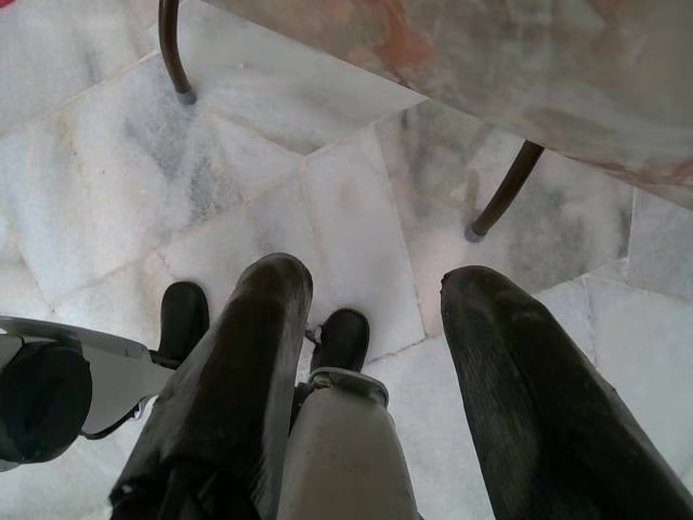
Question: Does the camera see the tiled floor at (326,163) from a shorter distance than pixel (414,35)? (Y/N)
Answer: N

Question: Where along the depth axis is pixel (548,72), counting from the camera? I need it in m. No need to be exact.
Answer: 0.26 m or so.

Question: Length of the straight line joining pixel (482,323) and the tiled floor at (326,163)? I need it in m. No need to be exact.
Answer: Close to 0.59 m.

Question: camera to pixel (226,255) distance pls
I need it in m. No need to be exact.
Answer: The camera is 0.66 m from pixel (226,255).

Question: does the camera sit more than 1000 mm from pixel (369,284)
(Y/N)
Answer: N

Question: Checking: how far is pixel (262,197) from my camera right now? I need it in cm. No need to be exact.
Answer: Its depth is about 66 cm.

